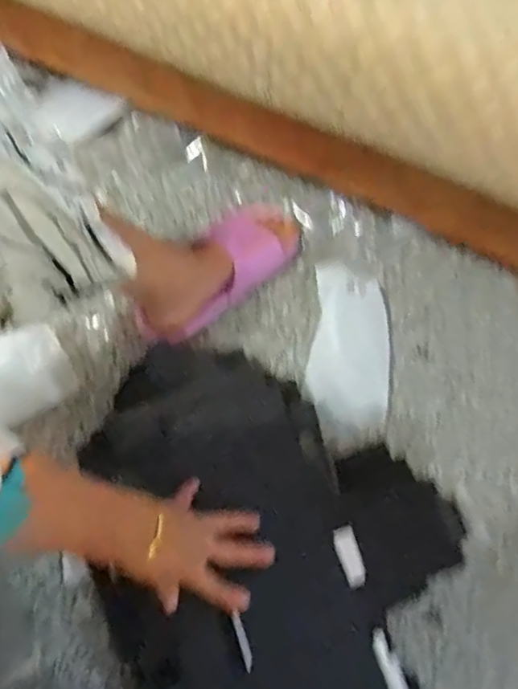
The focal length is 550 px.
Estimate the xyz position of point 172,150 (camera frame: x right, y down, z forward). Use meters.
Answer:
(-0.119, -0.267, 0.756)

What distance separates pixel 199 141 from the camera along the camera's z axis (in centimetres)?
74.6

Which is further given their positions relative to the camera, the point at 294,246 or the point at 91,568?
the point at 294,246

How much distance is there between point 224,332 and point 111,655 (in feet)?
1.217

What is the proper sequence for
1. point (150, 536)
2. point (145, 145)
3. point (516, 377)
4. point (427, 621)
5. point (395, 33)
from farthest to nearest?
point (145, 145)
point (516, 377)
point (427, 621)
point (150, 536)
point (395, 33)

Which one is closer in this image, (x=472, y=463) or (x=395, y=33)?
(x=395, y=33)

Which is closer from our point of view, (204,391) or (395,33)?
(395,33)

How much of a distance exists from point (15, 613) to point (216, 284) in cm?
42.0

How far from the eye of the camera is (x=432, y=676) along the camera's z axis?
0.563m

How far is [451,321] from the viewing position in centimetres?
68.3

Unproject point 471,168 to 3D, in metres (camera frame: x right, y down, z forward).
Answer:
(0.164, -0.136, 0.424)

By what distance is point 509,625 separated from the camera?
0.595m

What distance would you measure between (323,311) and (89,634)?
0.450m

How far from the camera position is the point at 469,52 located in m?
0.362

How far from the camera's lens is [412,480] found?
637 mm

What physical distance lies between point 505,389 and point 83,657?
0.559 meters

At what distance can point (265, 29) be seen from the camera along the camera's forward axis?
1.320 ft

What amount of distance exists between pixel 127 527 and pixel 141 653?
9.30 inches

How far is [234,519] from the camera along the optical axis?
21.10 inches

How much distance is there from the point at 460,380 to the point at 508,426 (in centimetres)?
7.5

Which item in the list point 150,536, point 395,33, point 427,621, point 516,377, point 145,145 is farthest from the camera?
point 145,145

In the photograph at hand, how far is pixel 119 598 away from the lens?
1.947 ft

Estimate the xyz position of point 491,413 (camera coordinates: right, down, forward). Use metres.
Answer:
(0.274, 0.081, 0.651)
